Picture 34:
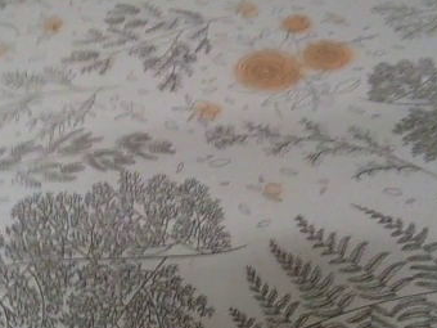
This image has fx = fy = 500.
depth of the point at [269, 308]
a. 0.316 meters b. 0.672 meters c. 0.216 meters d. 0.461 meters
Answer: c.
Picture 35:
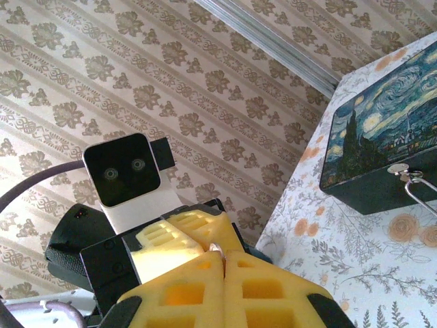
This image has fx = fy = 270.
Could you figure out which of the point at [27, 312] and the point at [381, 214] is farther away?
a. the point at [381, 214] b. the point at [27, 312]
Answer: a.
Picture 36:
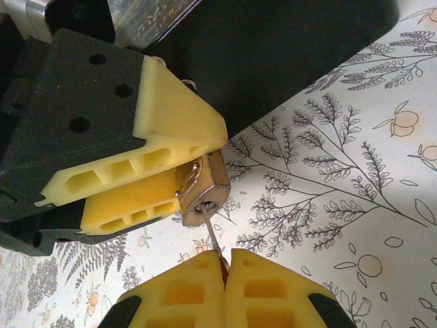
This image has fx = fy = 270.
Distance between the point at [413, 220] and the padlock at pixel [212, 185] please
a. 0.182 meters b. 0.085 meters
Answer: b.
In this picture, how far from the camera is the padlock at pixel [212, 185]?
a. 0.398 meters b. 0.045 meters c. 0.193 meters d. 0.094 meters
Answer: d.
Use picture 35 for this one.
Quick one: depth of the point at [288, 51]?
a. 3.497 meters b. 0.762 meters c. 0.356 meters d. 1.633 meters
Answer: b.
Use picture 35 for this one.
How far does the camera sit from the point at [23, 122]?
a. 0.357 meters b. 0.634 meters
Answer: b.
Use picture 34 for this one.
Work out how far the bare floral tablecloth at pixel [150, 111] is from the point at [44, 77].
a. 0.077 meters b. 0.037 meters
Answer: a.
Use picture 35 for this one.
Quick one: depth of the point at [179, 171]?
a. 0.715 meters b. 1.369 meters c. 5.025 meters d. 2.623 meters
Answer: a.
